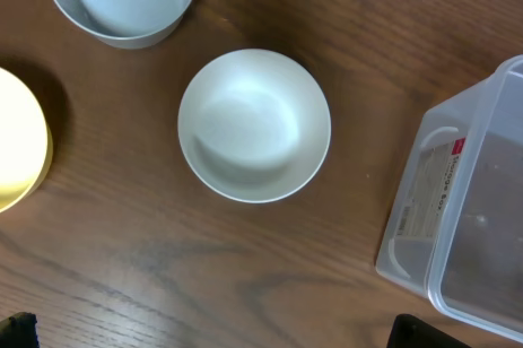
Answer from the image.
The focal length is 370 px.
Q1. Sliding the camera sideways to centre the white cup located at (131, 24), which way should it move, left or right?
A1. left

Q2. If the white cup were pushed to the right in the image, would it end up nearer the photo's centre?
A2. yes

